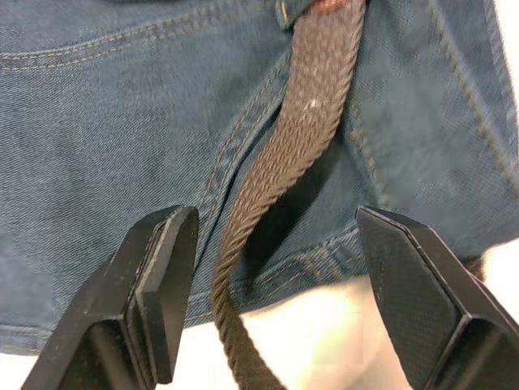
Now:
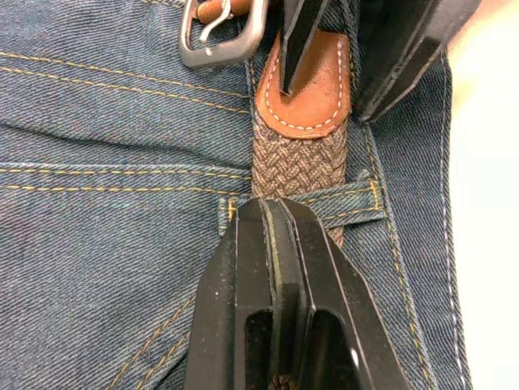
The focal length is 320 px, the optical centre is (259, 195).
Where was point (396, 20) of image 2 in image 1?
out of view
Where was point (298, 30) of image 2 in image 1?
out of view
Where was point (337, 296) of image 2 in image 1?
on the gripper
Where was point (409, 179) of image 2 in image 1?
out of view
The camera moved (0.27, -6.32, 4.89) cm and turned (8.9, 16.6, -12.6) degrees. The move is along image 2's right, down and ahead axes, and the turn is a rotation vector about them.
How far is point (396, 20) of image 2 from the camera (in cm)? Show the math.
Match in image 1: out of view, so can't triangulate
Depth ≈ 8.7 cm
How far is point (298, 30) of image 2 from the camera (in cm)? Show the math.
Match in image 1: out of view, so can't triangulate
Depth ≈ 8.9 cm
